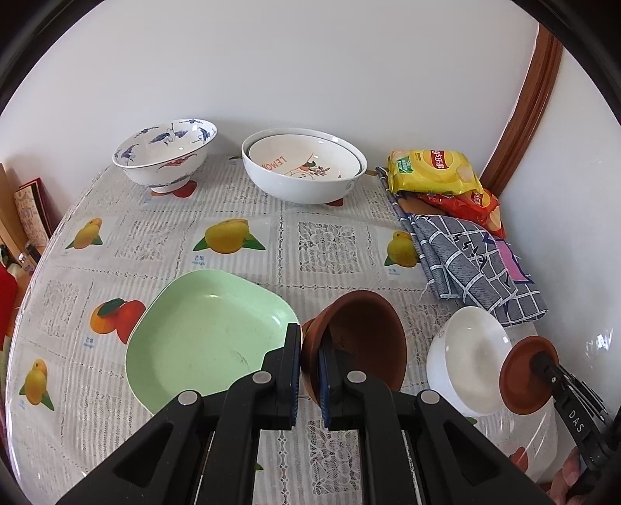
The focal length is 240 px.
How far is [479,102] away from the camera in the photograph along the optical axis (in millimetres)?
337

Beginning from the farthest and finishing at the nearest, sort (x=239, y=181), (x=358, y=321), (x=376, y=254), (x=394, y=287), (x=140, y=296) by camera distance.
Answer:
(x=239, y=181) → (x=376, y=254) → (x=394, y=287) → (x=140, y=296) → (x=358, y=321)

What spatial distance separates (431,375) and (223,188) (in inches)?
14.96

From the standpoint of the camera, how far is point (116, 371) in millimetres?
167

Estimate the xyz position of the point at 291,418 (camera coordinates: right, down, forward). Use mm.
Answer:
(-5, 47, 65)

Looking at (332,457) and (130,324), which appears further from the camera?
(130,324)

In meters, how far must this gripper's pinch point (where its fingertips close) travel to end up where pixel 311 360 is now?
0.03

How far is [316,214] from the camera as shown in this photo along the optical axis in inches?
13.29

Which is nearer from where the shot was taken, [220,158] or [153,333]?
[153,333]

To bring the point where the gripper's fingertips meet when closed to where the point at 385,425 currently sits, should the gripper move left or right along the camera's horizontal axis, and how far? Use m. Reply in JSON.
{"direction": "right", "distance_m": 0.022}

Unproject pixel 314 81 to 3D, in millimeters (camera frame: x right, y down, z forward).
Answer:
(14, -345, 336)

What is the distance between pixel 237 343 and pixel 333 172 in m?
0.32

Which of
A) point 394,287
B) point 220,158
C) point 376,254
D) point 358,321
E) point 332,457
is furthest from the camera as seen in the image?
point 220,158

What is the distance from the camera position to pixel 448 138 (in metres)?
0.43

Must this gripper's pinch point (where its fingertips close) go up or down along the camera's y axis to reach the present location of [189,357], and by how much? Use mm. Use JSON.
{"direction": "down", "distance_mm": 43}

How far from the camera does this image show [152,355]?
0.18 meters

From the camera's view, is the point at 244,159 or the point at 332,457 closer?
the point at 332,457

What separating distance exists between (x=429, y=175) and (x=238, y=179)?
13.24 inches

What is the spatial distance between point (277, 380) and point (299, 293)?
18.5 cm

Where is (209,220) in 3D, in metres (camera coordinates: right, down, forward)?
(-0.133, -0.068, 0.303)

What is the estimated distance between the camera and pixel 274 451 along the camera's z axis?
16.2cm

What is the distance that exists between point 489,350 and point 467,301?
7.0 cm

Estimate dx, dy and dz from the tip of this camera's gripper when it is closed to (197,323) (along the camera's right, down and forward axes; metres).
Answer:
(-0.103, 0.015, 0.075)

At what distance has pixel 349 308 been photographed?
130 mm

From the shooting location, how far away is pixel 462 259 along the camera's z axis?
0.846 ft

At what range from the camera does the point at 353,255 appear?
0.31 m

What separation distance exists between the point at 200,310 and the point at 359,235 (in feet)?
0.74
